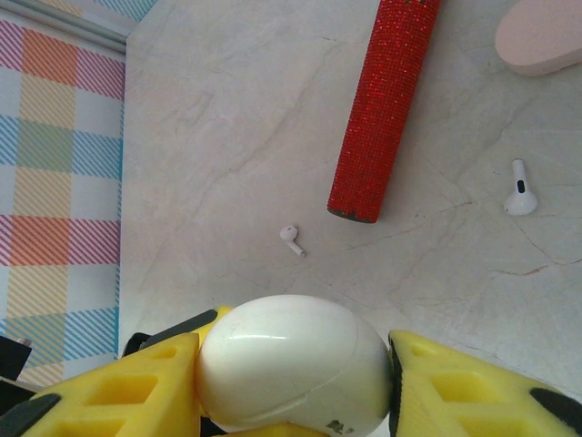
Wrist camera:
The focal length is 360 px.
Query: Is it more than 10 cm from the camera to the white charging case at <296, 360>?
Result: No.
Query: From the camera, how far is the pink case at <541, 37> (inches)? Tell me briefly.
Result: The depth of the pink case at <541, 37> is 7.3 in.
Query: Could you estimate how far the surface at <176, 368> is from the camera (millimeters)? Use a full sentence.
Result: The surface at <176, 368> has a depth from the camera of 72 mm.
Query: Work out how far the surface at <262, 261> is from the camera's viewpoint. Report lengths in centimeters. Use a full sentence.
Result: The camera is separated from the surface at <262, 261> by 37.4 cm.
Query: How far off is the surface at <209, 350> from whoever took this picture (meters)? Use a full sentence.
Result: Seen from the camera, the surface at <209, 350> lies at a depth of 0.079 m.
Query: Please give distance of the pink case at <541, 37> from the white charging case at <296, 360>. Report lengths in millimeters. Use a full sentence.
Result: The distance from the pink case at <541, 37> to the white charging case at <296, 360> is 212 mm.
